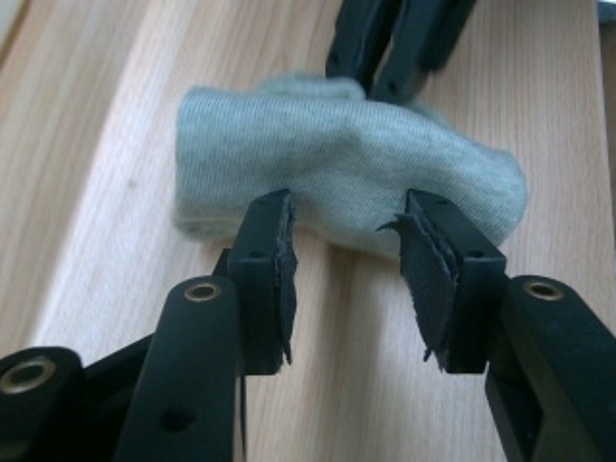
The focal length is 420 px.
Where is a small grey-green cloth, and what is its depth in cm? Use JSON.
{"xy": [297, 135], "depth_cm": 8.8}
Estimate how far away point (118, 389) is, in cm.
6.7
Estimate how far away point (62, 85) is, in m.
0.15
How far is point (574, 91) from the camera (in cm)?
15.5
